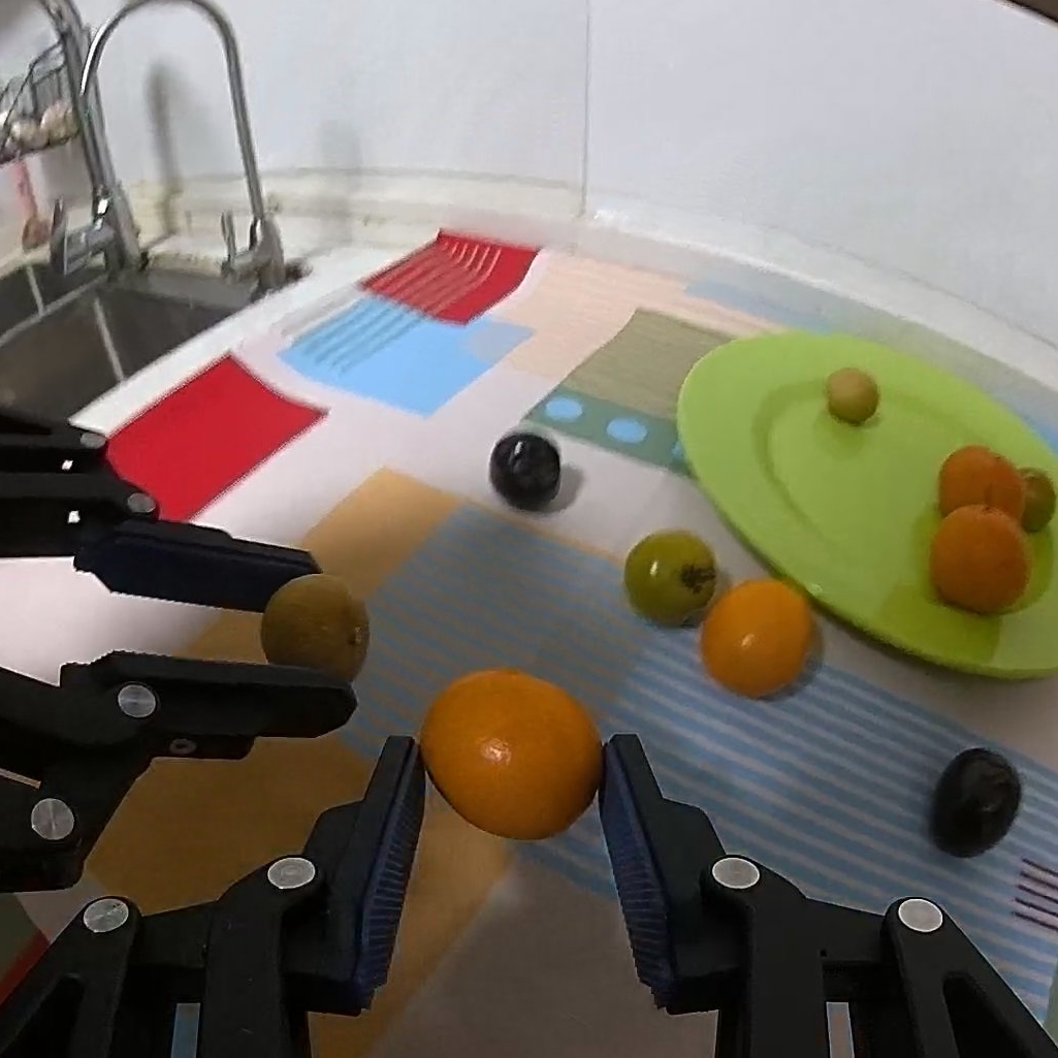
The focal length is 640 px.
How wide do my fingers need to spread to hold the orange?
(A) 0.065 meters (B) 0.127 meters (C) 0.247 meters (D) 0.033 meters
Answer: (D) 0.033 meters
